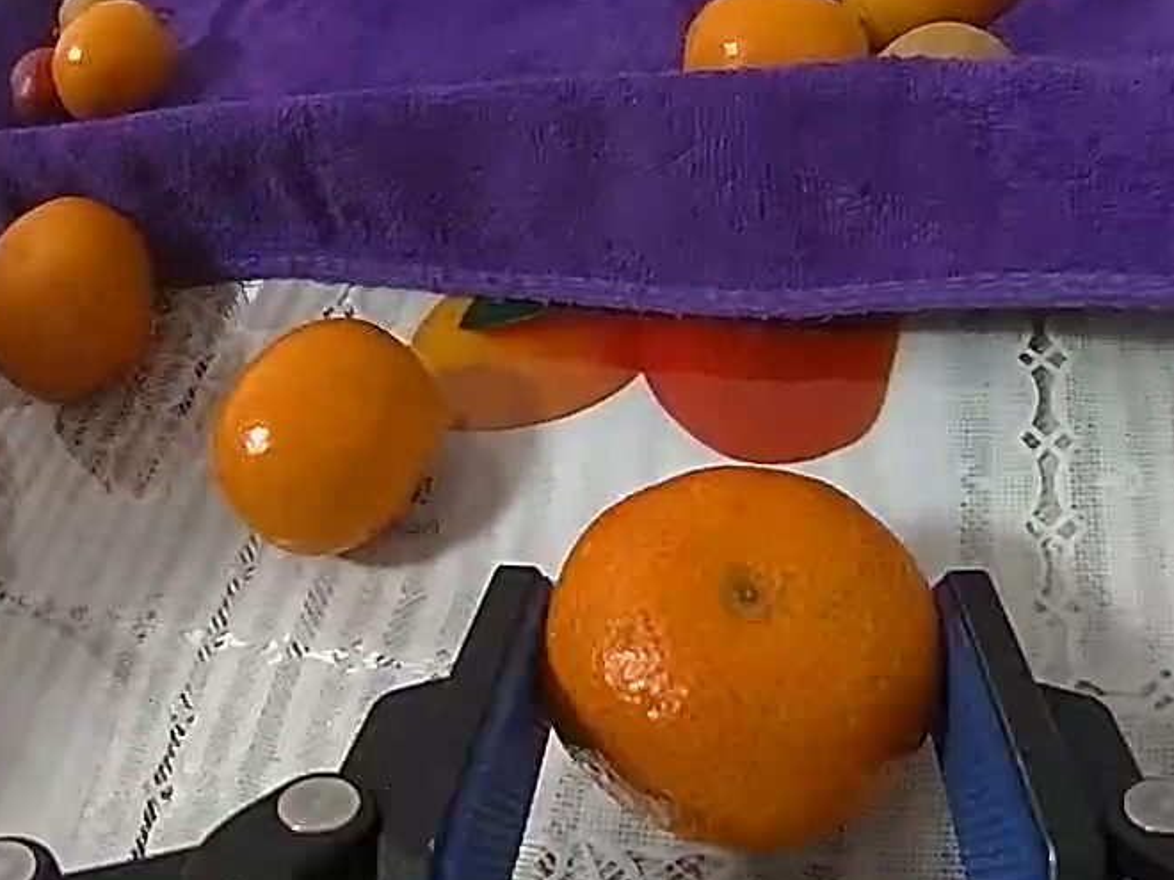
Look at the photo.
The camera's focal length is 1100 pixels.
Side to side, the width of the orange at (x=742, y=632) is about 3.8 centimeters.
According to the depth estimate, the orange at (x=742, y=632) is 9.9 centimeters from the camera.
